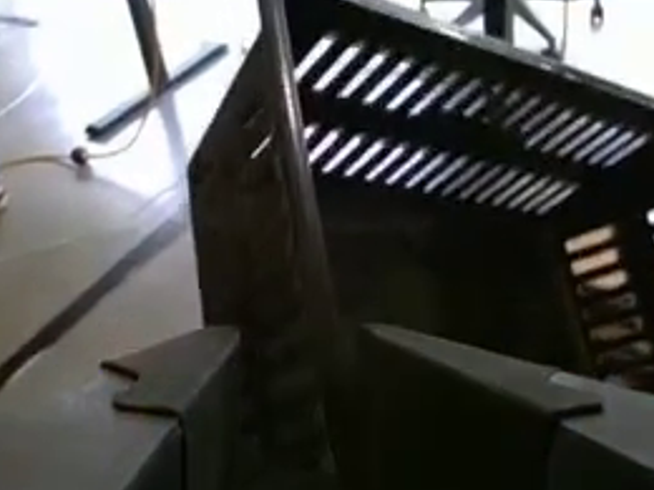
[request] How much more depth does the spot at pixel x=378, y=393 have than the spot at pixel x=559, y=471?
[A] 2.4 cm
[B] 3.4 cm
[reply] B
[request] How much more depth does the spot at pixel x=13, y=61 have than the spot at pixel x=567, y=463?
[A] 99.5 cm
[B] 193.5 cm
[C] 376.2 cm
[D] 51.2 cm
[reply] C
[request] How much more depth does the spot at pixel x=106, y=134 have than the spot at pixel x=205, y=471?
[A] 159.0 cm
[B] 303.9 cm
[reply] B
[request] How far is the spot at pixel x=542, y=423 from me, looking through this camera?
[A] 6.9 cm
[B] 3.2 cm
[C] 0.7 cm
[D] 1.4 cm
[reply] A
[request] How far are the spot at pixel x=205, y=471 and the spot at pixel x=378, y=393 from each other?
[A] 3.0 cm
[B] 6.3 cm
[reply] A
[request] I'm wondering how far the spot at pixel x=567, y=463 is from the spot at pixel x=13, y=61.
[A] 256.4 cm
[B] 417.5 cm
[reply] B
